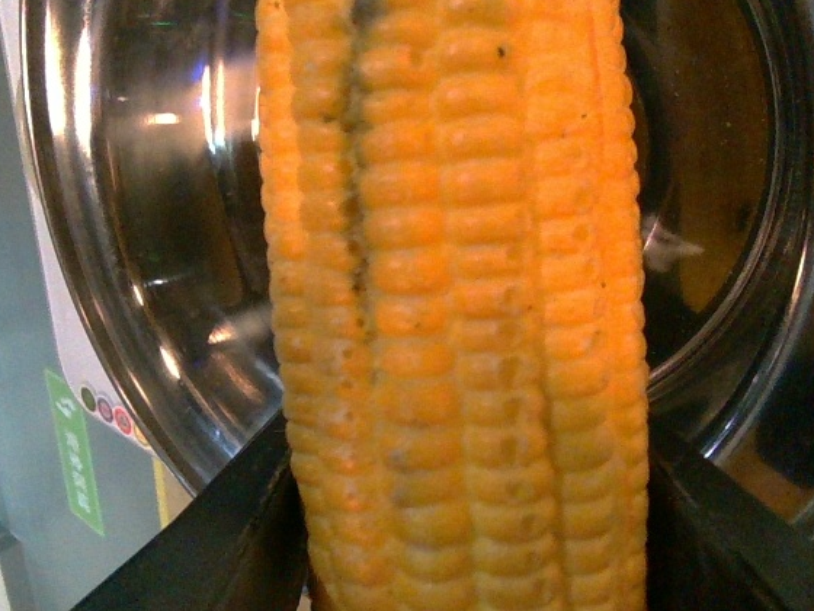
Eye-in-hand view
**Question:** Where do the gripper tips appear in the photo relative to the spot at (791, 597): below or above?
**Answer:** above

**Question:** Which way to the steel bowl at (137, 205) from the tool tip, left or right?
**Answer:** left

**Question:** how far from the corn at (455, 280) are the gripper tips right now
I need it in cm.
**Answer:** 4.4 cm

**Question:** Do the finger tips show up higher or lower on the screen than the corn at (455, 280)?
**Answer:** lower

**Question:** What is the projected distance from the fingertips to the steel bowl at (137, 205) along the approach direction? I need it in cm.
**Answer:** 11.4 cm

